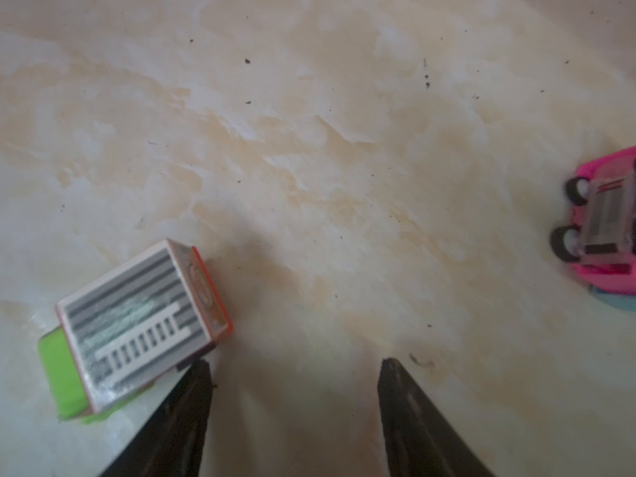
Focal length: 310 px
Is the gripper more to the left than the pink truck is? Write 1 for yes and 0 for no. 1
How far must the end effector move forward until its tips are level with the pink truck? 3cm
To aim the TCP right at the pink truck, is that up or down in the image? up
